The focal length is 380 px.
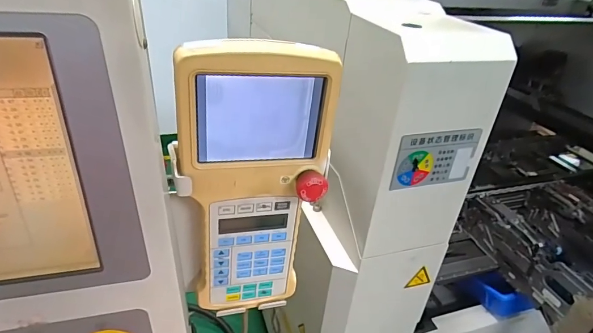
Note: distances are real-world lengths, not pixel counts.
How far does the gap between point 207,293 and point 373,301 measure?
1.501 feet

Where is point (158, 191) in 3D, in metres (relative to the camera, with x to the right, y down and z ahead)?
(-0.105, 0.019, 0.290)

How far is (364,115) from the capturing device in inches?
25.15

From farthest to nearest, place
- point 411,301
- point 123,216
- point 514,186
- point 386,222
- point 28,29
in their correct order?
point 514,186
point 411,301
point 386,222
point 123,216
point 28,29

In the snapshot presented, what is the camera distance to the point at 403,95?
1.757 ft

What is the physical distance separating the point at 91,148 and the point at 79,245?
0.289ft

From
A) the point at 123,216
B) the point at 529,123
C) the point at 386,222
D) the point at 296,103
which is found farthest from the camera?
the point at 529,123

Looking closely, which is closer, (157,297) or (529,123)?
(157,297)

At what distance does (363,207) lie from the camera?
2.197ft

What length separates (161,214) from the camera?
0.989 ft

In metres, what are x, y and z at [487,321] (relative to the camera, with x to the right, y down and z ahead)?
(0.541, 0.441, 1.082)

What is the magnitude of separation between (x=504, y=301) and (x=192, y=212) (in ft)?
3.178

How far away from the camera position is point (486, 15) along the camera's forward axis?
1.326 m

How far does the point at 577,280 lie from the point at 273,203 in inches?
34.51

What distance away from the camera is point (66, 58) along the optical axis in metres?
0.232

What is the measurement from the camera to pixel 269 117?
0.327m

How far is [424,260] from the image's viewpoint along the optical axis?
29.65 inches

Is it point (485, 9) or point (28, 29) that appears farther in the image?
point (485, 9)

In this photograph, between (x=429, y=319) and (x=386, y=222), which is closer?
(x=386, y=222)

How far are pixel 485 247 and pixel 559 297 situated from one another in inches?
8.66

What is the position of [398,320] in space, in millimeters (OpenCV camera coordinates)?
(224, 340, 839)

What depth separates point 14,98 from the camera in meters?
0.237

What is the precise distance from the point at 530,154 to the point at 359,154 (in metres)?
1.281
